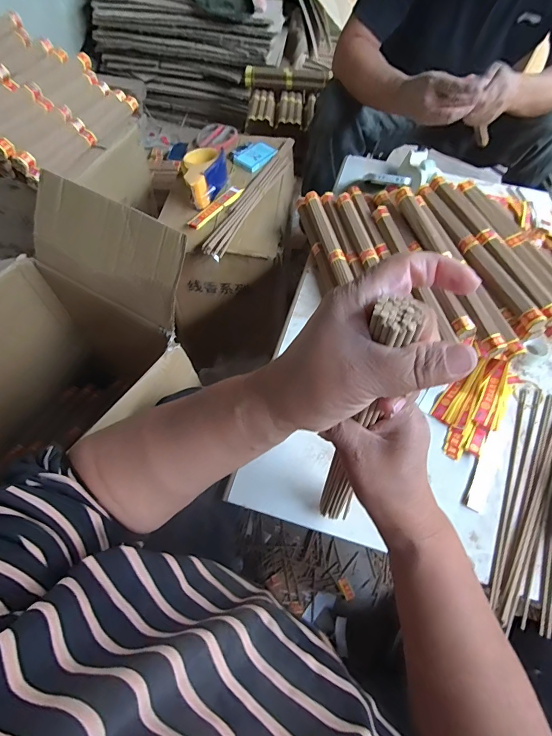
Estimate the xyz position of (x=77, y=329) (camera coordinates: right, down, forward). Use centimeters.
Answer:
(-45.0, -8.6, 82.7)

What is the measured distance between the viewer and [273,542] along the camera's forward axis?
807 millimetres

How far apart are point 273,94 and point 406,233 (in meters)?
1.019

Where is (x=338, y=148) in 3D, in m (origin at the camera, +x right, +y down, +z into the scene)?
(0.156, -0.552, 0.917)

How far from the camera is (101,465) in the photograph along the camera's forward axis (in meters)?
0.258

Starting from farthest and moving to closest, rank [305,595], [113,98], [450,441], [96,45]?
1. [96,45]
2. [113,98]
3. [305,595]
4. [450,441]

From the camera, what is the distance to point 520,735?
0.208 m

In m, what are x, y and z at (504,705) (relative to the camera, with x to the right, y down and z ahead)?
(0.133, 0.197, 0.213)

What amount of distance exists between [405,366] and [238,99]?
1842 millimetres

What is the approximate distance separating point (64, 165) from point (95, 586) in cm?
81.6

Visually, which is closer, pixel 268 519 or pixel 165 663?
pixel 165 663

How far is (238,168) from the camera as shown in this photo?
0.842m

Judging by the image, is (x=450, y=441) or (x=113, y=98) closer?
(x=450, y=441)

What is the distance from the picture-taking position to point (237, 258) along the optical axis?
740 mm

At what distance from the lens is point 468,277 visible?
0.179 metres

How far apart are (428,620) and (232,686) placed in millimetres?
126

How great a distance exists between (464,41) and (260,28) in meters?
0.878

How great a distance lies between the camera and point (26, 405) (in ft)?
2.697

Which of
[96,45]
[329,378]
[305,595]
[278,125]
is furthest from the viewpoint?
[96,45]

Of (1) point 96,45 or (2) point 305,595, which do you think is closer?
(2) point 305,595

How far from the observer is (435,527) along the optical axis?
0.239 meters

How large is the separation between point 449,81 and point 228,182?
0.451 meters

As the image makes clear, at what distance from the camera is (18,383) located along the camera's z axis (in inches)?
30.82
